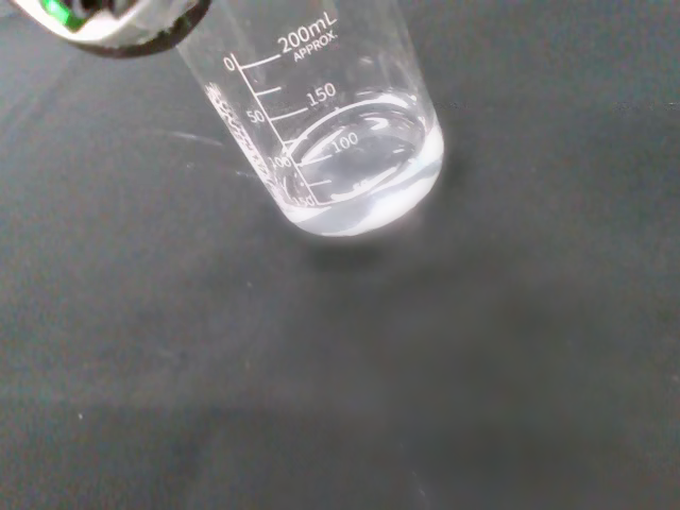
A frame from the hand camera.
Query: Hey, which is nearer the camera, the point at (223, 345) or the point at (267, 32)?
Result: The point at (267, 32)
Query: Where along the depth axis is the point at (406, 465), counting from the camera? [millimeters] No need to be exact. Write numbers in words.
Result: One hundred sixty-one millimetres
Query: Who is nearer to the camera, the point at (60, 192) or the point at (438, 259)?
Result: The point at (438, 259)
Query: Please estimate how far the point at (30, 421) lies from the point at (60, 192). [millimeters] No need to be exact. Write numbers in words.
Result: One hundred thirty-six millimetres
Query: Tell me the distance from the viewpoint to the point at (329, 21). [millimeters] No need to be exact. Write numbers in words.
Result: One hundred seventy-five millimetres
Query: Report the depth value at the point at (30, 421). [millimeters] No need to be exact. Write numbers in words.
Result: Two hundred twenty-four millimetres
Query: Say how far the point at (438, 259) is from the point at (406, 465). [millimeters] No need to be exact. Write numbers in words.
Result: Sixty-five millimetres
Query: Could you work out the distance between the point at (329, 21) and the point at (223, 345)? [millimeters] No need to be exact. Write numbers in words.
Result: One hundred five millimetres
